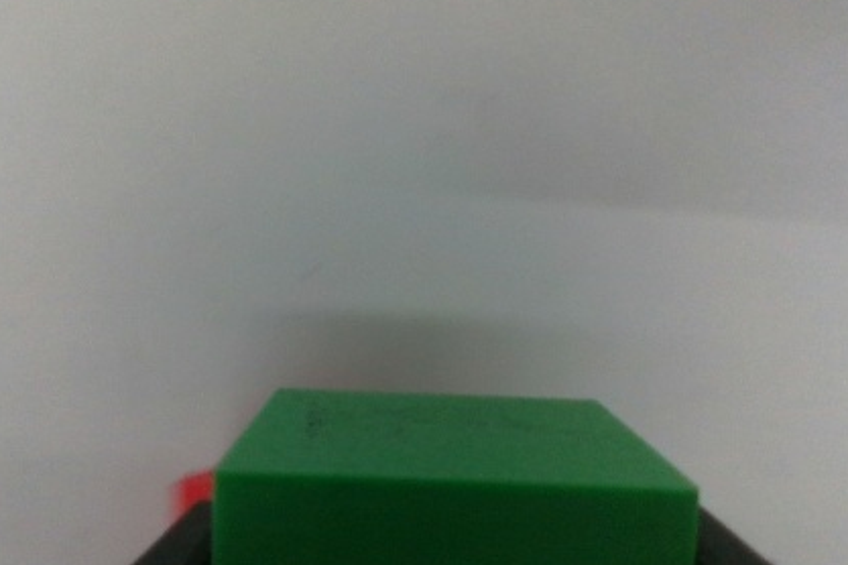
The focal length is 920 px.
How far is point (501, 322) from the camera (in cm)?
26.0
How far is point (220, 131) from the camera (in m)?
0.27
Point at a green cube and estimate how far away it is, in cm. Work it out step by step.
Location: (454, 531)
Edge pixels: (214, 545), (694, 545)
Apparent size = 694 − 214 = 480 px
Actual size ≈ 5.3 cm
Distance from the camera = focal length × actual size / apparent size = 920 × 5.3 / 480 = 10.2 cm
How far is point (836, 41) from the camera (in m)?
0.27
